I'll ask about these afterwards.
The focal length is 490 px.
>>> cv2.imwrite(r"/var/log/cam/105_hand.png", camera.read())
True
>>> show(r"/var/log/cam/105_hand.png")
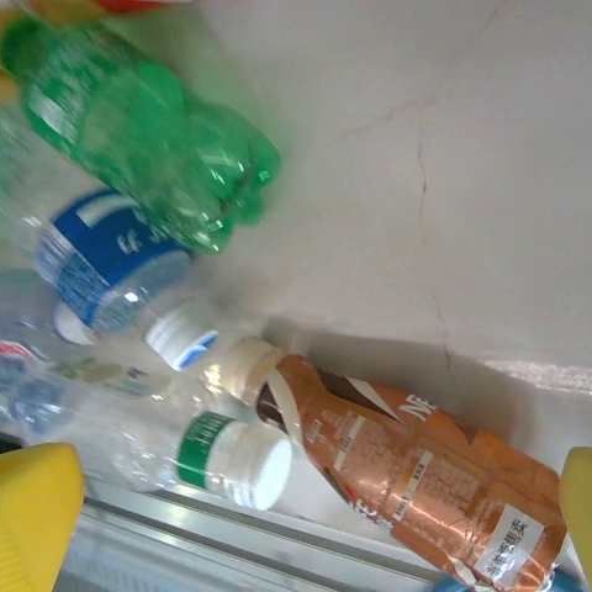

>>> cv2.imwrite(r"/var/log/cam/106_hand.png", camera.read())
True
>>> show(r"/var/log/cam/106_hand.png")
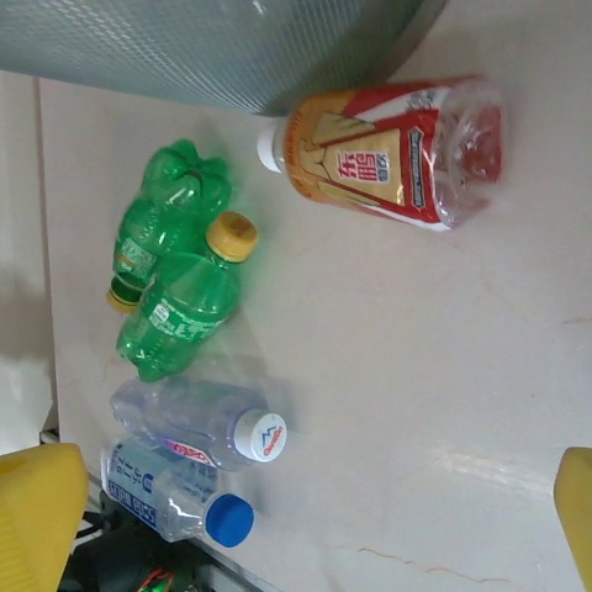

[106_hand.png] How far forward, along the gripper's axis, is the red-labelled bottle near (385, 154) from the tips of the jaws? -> The red-labelled bottle near (385, 154): 13.5 cm.
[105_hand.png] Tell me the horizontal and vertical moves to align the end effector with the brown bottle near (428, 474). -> Move the gripper 4.2 cm to the right and 7.2 cm down.
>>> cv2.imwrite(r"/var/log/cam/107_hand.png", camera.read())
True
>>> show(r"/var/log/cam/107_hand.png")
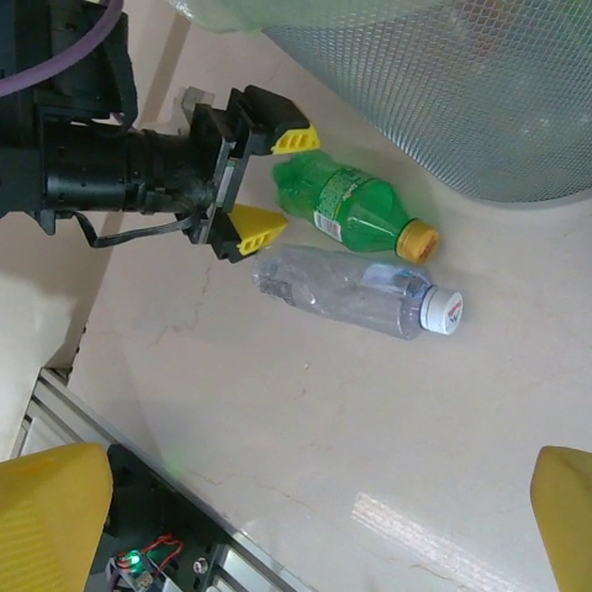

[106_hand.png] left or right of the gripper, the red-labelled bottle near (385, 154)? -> Right, no doubt.
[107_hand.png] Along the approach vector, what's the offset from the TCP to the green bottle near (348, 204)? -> About 29.3 cm, forward only.
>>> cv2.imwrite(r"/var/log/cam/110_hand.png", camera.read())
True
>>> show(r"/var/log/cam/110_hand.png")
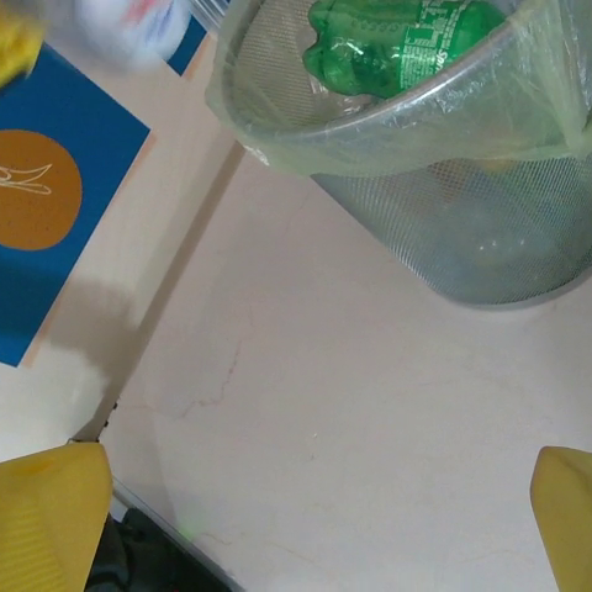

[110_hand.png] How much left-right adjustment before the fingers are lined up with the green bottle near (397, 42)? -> Should be 4.3 cm to the right.
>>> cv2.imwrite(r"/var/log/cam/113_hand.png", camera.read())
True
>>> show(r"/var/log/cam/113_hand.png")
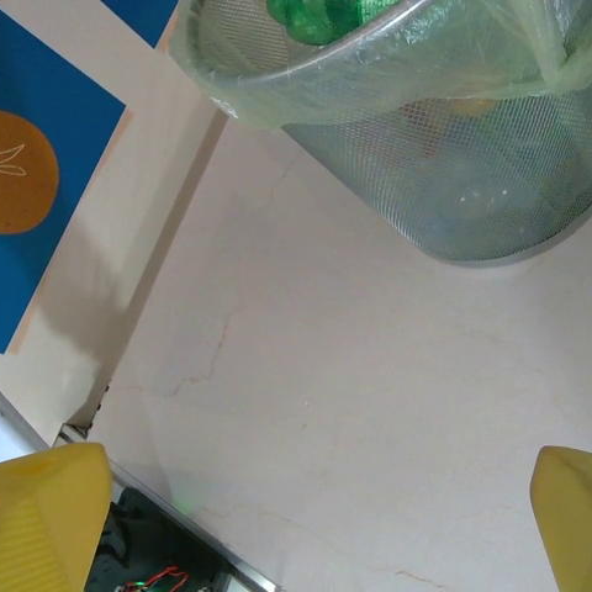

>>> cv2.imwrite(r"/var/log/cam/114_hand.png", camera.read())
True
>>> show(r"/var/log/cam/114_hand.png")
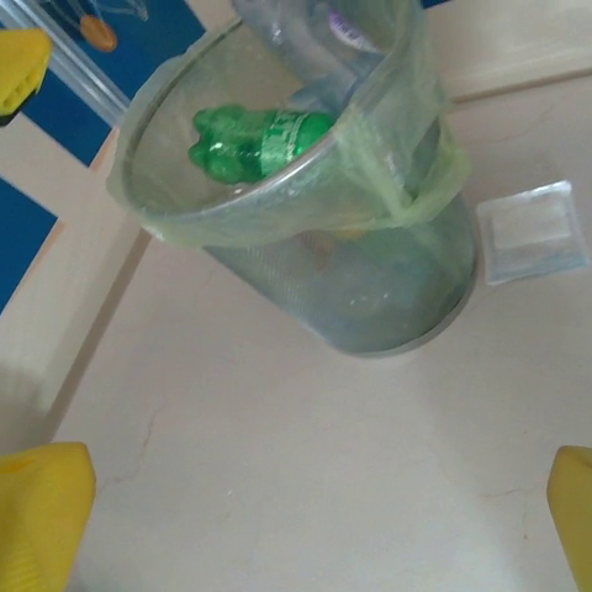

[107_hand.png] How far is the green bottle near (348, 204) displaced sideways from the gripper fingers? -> 2.1 cm to the right or so.
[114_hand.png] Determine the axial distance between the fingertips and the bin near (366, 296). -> About 30.6 cm along the axis.
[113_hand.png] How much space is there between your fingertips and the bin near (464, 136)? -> The fingertips are 24.4 cm from the bin near (464, 136).
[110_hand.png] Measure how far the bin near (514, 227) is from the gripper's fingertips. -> Around 28.5 cm, I'd say.
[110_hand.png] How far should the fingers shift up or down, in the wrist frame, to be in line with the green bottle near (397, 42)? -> It's 7.8 cm up.
